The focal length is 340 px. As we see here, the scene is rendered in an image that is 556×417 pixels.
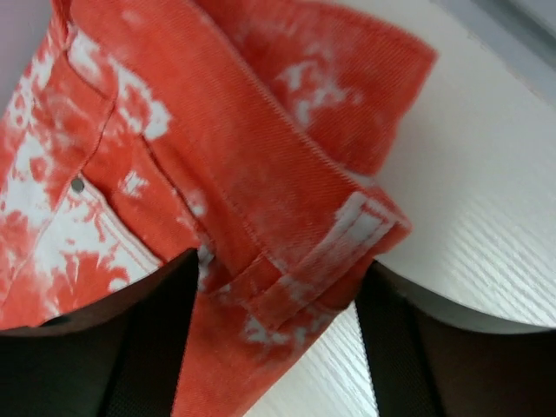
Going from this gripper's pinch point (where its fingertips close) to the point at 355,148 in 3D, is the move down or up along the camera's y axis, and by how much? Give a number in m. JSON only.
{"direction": "up", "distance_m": 0.042}

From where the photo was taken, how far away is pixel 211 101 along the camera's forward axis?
12.1 centimetres

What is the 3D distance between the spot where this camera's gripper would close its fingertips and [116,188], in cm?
8.6

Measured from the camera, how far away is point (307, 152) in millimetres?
111

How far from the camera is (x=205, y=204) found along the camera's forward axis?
136 millimetres

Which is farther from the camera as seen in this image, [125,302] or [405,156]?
[405,156]

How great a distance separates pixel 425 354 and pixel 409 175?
3.37 inches

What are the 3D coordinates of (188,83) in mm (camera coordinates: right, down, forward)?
(-33, -46, 125)

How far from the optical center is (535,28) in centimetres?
12.5

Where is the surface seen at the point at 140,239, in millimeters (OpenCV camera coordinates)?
(-66, 15, 165)

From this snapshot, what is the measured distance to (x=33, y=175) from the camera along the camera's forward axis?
18.7cm

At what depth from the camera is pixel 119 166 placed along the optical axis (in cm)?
16.3

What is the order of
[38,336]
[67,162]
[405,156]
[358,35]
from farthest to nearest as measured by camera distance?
[67,162], [405,156], [358,35], [38,336]

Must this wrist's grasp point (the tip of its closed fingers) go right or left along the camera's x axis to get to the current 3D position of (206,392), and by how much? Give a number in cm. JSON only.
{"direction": "left", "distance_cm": 2.9}

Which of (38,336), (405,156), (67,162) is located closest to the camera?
(38,336)

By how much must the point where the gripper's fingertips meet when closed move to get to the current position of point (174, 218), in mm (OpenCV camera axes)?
(-43, -17, 1)

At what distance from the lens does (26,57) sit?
19.7cm

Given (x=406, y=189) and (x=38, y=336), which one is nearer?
(x=38, y=336)

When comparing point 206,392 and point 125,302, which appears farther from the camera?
point 206,392

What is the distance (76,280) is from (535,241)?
0.719ft

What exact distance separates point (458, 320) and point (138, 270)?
0.15m

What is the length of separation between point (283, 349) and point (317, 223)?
5.6 cm

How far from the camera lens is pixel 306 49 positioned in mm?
119

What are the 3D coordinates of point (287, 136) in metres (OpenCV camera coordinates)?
(0.004, -0.024, 0.112)

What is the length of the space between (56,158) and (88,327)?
0.470 feet

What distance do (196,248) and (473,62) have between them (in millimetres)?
133

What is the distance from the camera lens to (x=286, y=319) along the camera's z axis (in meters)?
0.13
